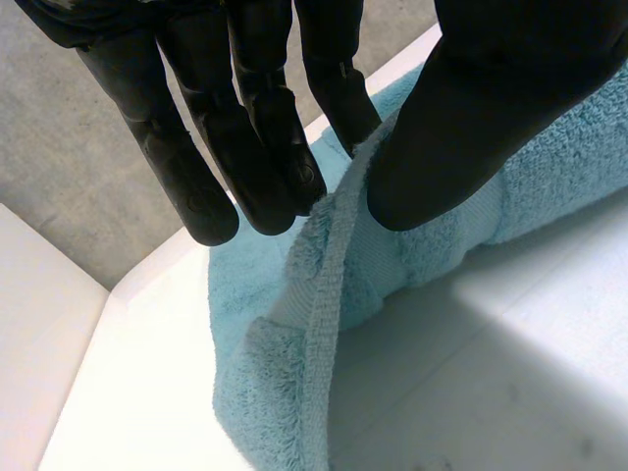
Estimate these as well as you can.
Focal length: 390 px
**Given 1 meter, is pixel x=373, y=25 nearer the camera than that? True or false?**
true

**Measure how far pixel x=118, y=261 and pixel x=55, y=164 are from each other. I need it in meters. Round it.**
My estimate is 0.17 meters.

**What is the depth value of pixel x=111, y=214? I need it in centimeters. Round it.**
61 centimeters.

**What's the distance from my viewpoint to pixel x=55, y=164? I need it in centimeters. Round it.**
It's about 56 centimeters away.

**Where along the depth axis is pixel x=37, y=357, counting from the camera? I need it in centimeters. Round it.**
Close to 40 centimeters.

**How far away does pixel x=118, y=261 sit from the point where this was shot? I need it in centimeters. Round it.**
63 centimeters.

